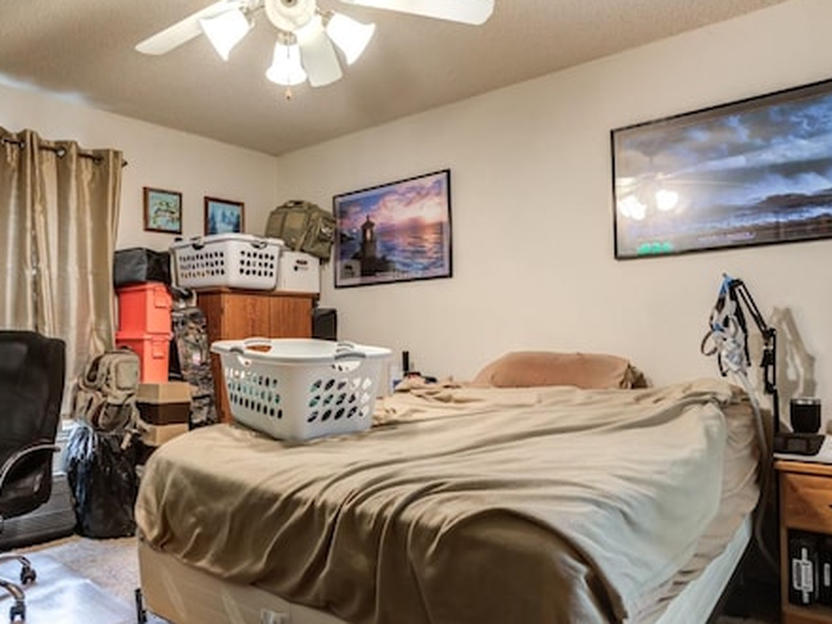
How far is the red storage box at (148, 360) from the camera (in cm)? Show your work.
Endpoints: (115, 343), (170, 343)
True size ≈ 31.2 cm
Apparent size = 170 - 115 = 55 px
Focal length ≈ 620 px
Depth = focal length × true size / apparent size = 620 × 31.2 / 55 = 351.7 cm
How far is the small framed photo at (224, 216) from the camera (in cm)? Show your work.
Endpoints: (203, 215), (244, 215)
True size ≈ 28.0 cm
Apparent size = 244 - 203 = 41 px
Depth = focal length × true size / apparent size = 620 × 28.0 / 41 = 423.4 cm
